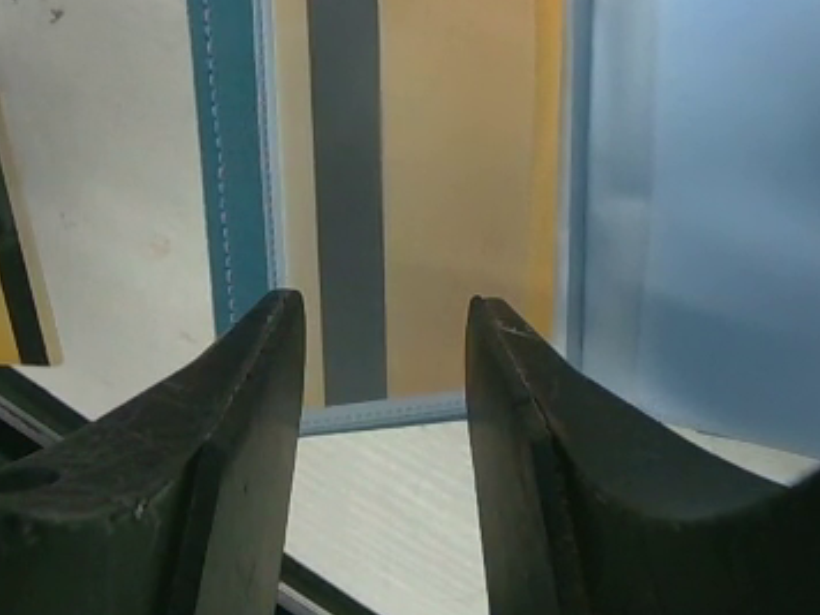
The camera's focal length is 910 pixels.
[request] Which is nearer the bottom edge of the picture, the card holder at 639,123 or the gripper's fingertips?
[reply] The gripper's fingertips.
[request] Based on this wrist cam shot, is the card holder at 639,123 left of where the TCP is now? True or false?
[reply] False.
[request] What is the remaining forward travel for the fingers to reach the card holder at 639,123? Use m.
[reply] 0.036
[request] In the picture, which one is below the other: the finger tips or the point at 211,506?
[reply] The point at 211,506.
